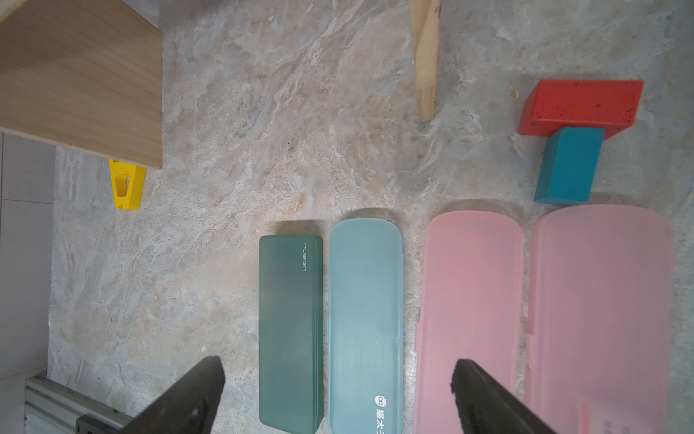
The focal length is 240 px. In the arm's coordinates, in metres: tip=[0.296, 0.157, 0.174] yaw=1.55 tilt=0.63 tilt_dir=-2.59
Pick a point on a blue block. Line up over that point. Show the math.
Blue block: at (572, 149)
Going straight down, the gripper lands at: (397, 293)
Error right in the picture ~ 0.130 m
Error up in the picture ~ 0.110 m
Picture right, in the arm's axes = (cos(yaw), sin(yaw)) = (cos(1.55), sin(1.55)) = (0.021, 1.000)
Picture up, in the arm's axes = (-sin(yaw), cos(yaw)) = (-1.000, 0.021)
Move = error right * picture right + error up * picture up = 0.130 * (0.021, 1.000) + 0.110 * (-1.000, 0.021) = (-0.107, 0.132) m
Target = tip + move = (0.296, 0.157) + (-0.107, 0.132) = (0.189, 0.289) m
Length of the move = sqrt((-0.107)**2 + 0.132**2) = 0.170 m
Already lined up (within 0.02 m)? 0.170 >= 0.02, so no
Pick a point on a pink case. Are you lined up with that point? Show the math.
Pink case: at (468, 326)
Going straight down, the gripper lands at: (397, 293)
Error right in the picture ~ 0.062 m
Error up in the picture ~ -0.025 m
Picture right, in the arm's axes = (cos(yaw), sin(yaw)) = (cos(1.55), sin(1.55)) = (0.021, 1.000)
Picture up, in the arm's axes = (-sin(yaw), cos(yaw)) = (-1.000, 0.021)
Move = error right * picture right + error up * picture up = 0.062 * (0.021, 1.000) + (-0.025) * (-1.000, 0.021) = (0.026, 0.061) m
Target = tip + move = (0.296, 0.157) + (0.026, 0.061) = (0.322, 0.218) m
Length of the move = sqrt(0.026**2 + 0.061**2) = 0.066 m
Lined up (within 0.02 m)? 0.066 >= 0.02, so no
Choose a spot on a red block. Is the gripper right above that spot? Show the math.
Red block: at (565, 103)
Going straight down, the gripper lands at: (397, 293)
Error right in the picture ~ 0.124 m
Error up in the picture ~ 0.141 m
Picture right, in the arm's axes = (cos(yaw), sin(yaw)) = (cos(1.55), sin(1.55)) = (0.021, 1.000)
Picture up, in the arm's axes = (-sin(yaw), cos(yaw)) = (-1.000, 0.021)
Move = error right * picture right + error up * picture up = 0.124 * (0.021, 1.000) + 0.141 * (-1.000, 0.021) = (-0.138, 0.127) m
Target = tip + move = (0.296, 0.157) + (-0.138, 0.127) = (0.158, 0.284) m
Length of the move = sqrt((-0.138)**2 + 0.127**2) = 0.188 m
Lined up (within 0.02 m)? 0.188 >= 0.02, so no
